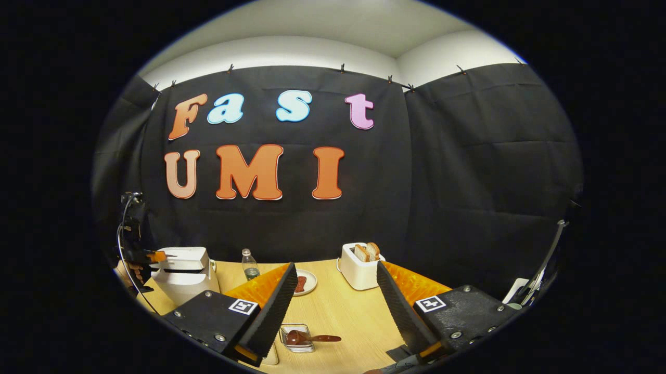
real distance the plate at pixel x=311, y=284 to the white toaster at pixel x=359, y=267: 228 millimetres
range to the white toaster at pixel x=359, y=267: 500 millimetres
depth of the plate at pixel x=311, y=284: 560 millimetres
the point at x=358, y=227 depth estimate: 919 millimetres
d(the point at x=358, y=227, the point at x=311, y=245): 290 millimetres
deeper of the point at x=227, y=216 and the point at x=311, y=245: the point at x=311, y=245
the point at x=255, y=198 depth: 752 millimetres
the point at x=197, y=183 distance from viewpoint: 653 millimetres
